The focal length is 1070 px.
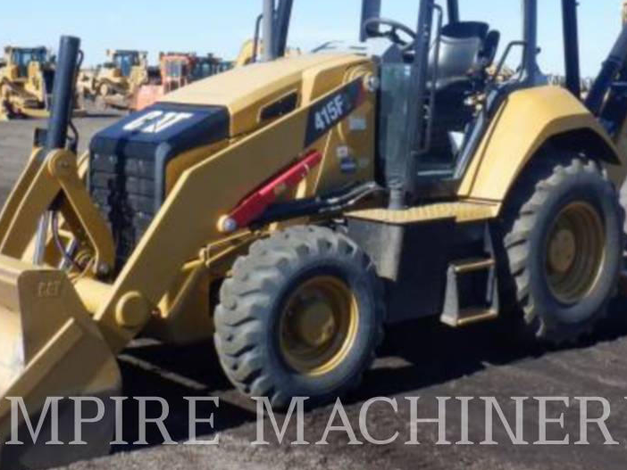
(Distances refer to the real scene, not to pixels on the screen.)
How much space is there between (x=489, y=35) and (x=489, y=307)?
1.70m

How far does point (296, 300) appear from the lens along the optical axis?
208 inches

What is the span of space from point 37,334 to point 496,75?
3.45 meters

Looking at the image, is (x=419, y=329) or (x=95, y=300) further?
(x=419, y=329)

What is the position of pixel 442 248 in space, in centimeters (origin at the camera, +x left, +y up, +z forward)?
(-71, -7, 596)

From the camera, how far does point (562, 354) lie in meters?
6.69

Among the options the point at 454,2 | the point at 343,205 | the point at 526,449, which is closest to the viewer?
the point at 526,449

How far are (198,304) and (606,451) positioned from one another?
6.80ft

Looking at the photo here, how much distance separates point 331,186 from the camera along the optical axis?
19.5 feet

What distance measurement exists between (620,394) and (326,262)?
189 cm

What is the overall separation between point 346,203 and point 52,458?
2187mm

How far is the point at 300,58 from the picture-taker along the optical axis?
6.24 metres

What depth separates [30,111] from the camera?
33.5 meters

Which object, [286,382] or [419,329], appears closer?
[286,382]

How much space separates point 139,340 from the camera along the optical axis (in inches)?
253

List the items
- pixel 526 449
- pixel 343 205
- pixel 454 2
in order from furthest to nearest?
pixel 454 2
pixel 343 205
pixel 526 449

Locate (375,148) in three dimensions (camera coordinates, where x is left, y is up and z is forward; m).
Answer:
(-0.36, 0.50, 6.13)

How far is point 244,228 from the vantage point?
5.47 meters

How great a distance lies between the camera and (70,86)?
17.8 ft

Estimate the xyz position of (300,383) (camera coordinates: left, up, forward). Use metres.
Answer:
(0.06, -0.72, 5.27)

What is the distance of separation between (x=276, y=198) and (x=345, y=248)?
520 mm

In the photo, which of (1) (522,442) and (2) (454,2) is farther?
(2) (454,2)

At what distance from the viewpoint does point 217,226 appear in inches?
211
